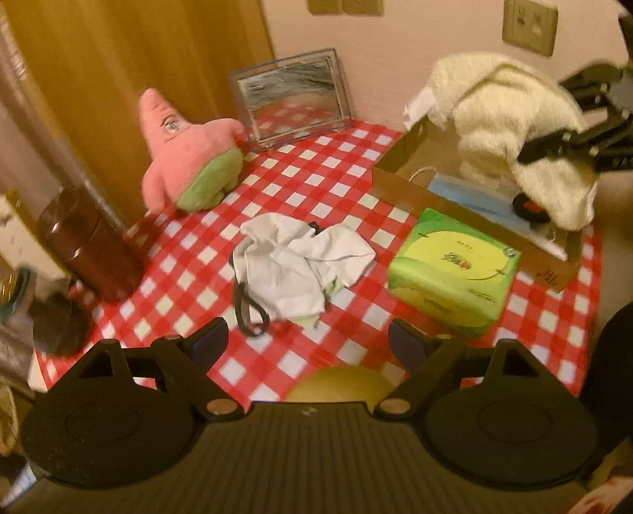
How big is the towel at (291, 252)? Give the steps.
Actual size ≈ 12.8 cm
Endpoints: (258, 216), (327, 290)
Size in the image = √((327 − 258)² + (290 − 216)²) = 101 px
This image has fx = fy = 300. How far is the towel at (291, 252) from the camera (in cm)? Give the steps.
Distance = focal length × actual size ÷ size in the image = 300 × 12.8 ÷ 101 = 38.0 cm
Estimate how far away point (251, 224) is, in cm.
35.9
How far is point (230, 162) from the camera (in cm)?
49.4
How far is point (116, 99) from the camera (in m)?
0.394
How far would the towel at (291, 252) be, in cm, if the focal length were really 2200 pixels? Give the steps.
Distance = focal length × actual size ÷ size in the image = 2200 × 12.8 ÷ 101 = 278.8 cm
